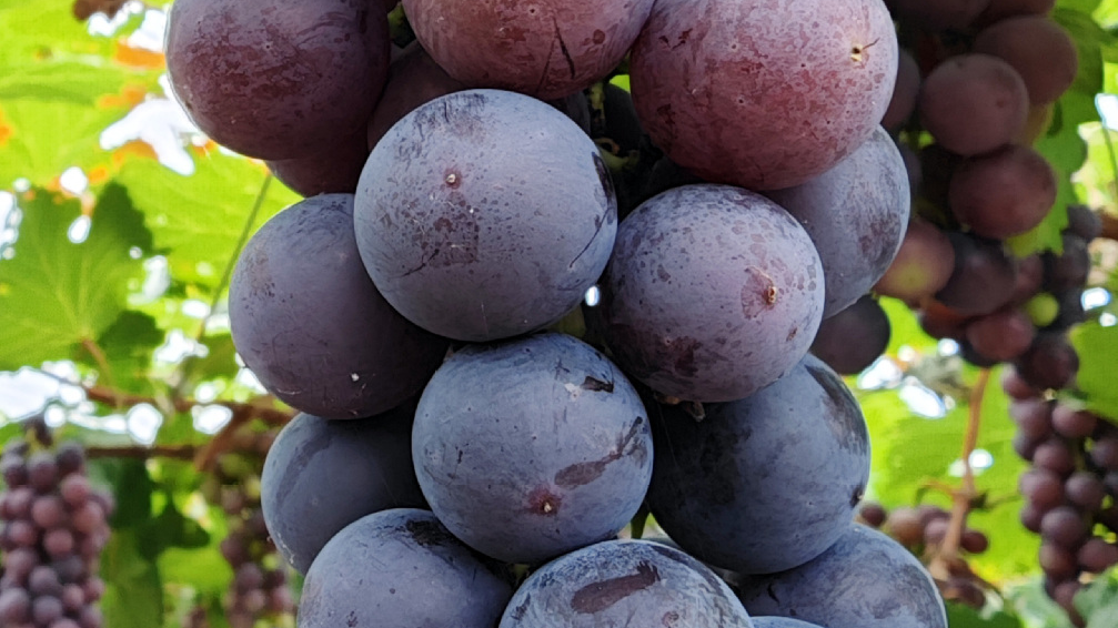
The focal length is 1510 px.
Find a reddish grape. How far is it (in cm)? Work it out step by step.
Pixel: (763, 64)
Opposite edges: (638, 111), (887, 19)
Span in the image = sqrt((887 - 638)^2 + (111 - 19)^2) = 265 px
Physical span ≈ 2.6 cm
Distance = focal length * physical span / span in the image = 1510 * 2.6 / 265 = 14.8 cm
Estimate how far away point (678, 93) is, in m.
0.149
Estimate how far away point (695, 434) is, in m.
0.155
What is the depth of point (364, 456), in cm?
15.8
